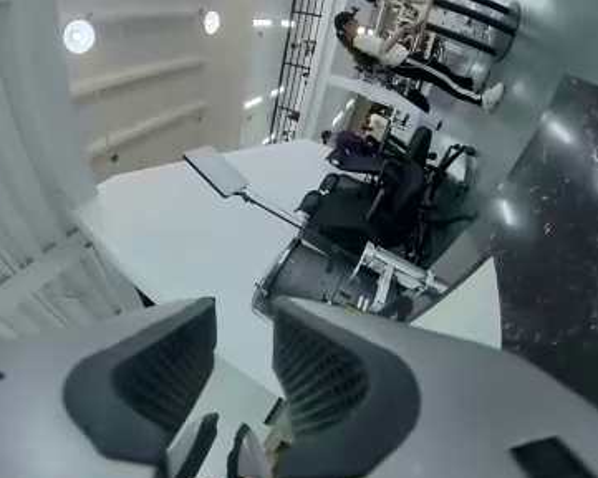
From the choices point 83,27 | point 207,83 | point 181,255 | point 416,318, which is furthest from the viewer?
point 207,83

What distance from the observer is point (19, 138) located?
886mm

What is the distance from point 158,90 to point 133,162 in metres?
1.945

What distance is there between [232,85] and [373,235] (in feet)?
18.946

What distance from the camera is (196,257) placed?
1.733 metres

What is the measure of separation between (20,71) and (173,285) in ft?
4.991

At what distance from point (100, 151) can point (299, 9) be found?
225.28 inches

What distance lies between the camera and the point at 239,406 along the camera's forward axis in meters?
4.166

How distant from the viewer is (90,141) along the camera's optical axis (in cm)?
386.7

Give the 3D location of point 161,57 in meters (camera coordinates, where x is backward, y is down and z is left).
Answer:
(-4.104, -4.066, 3.006)

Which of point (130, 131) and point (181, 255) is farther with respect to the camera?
point (130, 131)

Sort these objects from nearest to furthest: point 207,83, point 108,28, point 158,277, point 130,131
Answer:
point 158,277 < point 108,28 < point 130,131 < point 207,83

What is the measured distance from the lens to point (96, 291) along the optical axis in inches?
94.31

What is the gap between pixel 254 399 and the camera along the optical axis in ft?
14.169

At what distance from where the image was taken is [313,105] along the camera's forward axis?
18.310ft

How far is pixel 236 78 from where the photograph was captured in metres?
5.397

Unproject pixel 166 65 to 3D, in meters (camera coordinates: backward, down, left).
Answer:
(-4.382, -4.027, 3.010)

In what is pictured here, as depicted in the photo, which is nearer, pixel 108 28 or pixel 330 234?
pixel 330 234

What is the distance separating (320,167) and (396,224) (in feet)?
7.080

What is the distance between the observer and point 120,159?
469.3 centimetres

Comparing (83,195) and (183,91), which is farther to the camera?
(183,91)

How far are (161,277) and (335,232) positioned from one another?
1296mm

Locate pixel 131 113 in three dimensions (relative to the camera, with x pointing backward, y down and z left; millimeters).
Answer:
(-4373, -2770, 3767)
